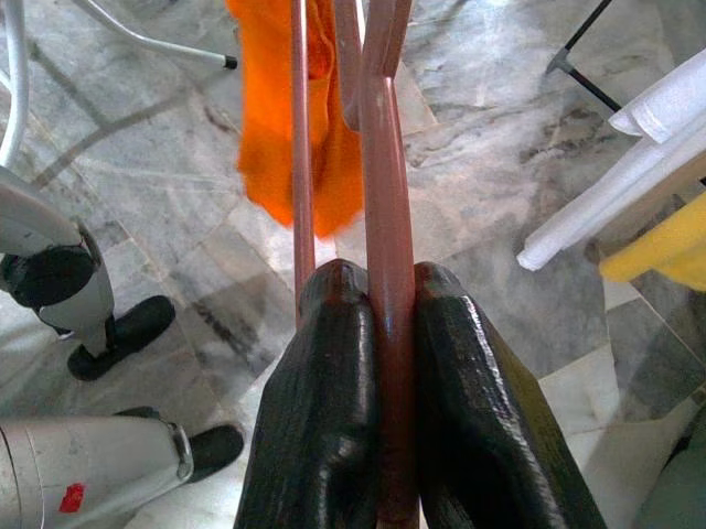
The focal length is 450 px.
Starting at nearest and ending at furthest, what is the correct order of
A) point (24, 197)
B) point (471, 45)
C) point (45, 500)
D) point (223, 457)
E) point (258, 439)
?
point (258, 439), point (45, 500), point (24, 197), point (223, 457), point (471, 45)

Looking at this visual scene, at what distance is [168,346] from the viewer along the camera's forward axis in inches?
29.56

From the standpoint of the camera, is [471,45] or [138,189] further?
[471,45]

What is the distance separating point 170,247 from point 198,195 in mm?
114

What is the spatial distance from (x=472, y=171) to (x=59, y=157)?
2.690 ft

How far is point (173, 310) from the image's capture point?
767mm

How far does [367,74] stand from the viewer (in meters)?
0.10

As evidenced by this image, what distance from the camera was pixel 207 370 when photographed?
747mm

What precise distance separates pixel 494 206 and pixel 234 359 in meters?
0.61

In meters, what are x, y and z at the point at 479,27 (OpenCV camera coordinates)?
(0.322, -0.589, 1.136)

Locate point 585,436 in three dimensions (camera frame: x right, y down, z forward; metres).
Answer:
(0.433, 0.333, 0.831)

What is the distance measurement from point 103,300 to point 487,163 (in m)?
0.79

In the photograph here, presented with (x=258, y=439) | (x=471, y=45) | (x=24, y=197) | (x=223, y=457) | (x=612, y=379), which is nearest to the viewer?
(x=258, y=439)

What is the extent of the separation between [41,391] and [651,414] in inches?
42.71

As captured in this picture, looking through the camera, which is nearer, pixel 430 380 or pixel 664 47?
pixel 430 380

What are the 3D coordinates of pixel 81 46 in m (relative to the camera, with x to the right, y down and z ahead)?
(-0.561, -0.437, 0.925)

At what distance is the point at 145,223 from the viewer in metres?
0.82

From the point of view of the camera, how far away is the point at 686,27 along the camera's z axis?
4.173 feet

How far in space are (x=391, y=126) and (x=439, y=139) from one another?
3.103 feet

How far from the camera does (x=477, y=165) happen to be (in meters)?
0.98

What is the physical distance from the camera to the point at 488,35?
113.0 cm

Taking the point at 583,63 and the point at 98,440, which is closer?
the point at 98,440

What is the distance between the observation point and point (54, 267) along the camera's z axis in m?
0.44
